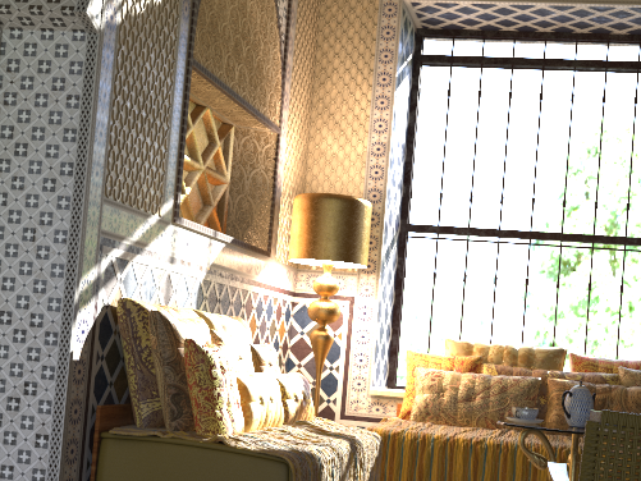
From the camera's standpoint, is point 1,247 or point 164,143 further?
point 164,143

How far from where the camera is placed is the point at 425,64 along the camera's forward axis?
41.0ft

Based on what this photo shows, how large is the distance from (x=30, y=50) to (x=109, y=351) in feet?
6.15

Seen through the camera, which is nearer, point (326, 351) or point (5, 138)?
point (5, 138)

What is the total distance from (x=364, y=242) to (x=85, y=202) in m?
4.21

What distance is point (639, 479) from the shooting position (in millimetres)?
4421

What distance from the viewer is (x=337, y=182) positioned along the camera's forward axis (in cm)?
1154

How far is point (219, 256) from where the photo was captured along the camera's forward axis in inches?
360

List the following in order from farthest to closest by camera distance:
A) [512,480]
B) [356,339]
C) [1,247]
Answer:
[356,339] > [512,480] > [1,247]

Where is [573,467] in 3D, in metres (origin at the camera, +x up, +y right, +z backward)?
(-1.58, 1.76, -7.72)

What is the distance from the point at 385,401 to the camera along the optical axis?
11157 millimetres

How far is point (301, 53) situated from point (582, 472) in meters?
7.39

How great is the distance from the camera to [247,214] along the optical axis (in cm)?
1027

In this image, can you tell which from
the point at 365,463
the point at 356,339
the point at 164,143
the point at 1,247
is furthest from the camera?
the point at 356,339

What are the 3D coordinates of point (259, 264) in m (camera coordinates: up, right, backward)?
(-0.22, -0.55, -10.22)

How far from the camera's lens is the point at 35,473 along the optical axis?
655 cm

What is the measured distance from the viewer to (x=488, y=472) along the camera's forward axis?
9526mm

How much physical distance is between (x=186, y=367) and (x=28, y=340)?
947 millimetres

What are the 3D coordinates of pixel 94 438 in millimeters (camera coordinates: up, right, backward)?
(-1226, -1399, -7028)

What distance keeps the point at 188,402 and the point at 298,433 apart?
120cm

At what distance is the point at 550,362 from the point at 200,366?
4697 millimetres

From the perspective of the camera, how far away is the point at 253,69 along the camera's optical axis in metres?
9.74

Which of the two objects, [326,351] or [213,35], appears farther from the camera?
[326,351]
